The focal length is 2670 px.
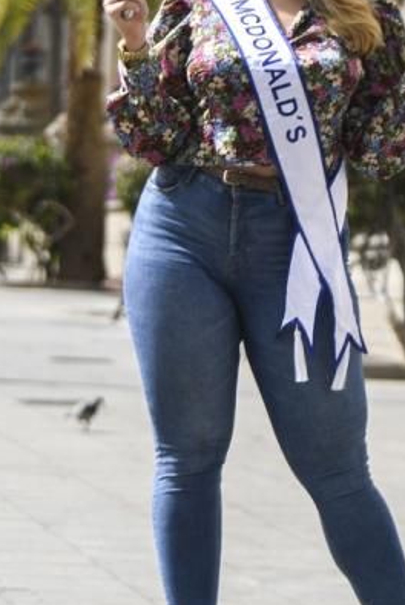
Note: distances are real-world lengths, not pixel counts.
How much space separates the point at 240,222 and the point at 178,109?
0.87 feet

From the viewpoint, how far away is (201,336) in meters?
5.40

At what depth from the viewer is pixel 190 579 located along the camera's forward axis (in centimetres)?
551

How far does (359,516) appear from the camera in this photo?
215 inches

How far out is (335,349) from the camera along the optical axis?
5407 millimetres

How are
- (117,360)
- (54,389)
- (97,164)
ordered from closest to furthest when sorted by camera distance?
(54,389) → (117,360) → (97,164)

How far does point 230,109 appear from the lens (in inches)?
210

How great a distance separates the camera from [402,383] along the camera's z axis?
16.4 metres

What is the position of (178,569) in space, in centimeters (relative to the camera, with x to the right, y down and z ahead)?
(-5, 55, 551)

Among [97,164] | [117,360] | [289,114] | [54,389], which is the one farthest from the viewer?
[97,164]

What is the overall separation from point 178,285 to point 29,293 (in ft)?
72.8

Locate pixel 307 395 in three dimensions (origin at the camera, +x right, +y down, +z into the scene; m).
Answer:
(0.21, 0.19, 5.41)

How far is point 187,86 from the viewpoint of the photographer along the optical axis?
5.44 meters

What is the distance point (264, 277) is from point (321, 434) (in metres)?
0.34

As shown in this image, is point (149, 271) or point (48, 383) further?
point (48, 383)

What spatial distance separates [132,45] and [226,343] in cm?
64

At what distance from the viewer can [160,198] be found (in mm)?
5470

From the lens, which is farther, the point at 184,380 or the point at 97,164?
the point at 97,164

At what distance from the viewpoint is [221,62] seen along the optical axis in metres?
5.34

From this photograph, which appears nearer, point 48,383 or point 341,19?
point 341,19

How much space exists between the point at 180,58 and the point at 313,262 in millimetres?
505

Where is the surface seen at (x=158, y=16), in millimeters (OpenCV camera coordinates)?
(-90, -593, 5505)

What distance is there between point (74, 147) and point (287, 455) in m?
23.7
